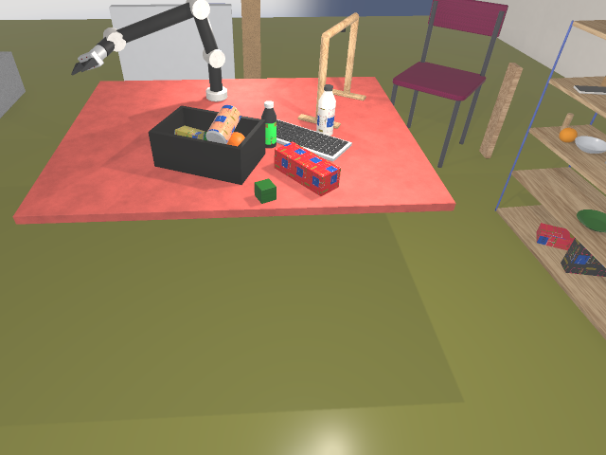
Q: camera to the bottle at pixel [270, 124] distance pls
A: About 1.4 m
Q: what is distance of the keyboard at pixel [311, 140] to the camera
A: About 1.5 m
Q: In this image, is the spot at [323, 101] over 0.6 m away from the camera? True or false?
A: True
